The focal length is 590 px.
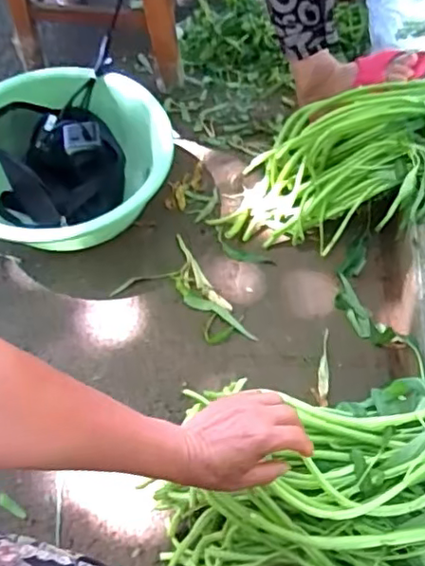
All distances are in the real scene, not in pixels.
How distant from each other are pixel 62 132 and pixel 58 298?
24.8 cm

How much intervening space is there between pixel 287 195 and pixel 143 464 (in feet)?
2.066

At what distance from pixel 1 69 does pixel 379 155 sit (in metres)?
0.752

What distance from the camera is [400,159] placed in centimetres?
88.7

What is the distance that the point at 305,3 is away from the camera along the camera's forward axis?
2.947 feet

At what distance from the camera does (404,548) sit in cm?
54.3

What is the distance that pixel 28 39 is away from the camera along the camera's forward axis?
43.19 inches

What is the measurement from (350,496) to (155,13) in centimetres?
86.0

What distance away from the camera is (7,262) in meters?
0.984

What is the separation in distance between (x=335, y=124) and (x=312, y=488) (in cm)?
56.7

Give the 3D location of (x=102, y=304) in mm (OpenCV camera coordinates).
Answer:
(-164, 38, 932)

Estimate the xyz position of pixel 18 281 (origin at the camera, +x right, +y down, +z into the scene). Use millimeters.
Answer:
(-301, 2, 977)

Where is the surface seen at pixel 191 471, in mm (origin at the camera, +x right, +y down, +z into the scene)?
(-16, 155, 475)

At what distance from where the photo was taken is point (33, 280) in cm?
97.4

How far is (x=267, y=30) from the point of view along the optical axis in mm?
1190

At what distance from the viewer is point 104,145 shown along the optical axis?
3.149ft

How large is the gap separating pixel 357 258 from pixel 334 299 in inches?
3.35

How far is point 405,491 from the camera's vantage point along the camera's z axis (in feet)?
1.841
